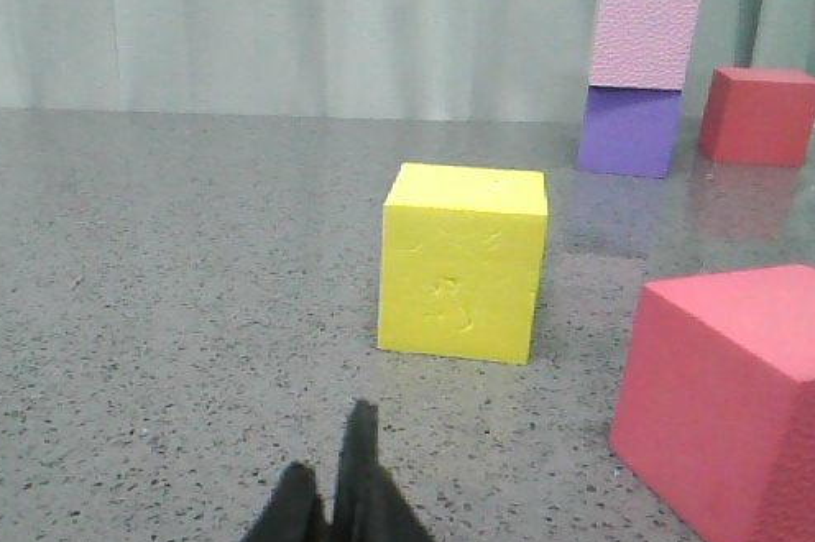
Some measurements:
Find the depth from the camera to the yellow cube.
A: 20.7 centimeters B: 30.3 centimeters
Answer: B
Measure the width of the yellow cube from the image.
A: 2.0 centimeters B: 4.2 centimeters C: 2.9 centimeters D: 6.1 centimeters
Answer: D
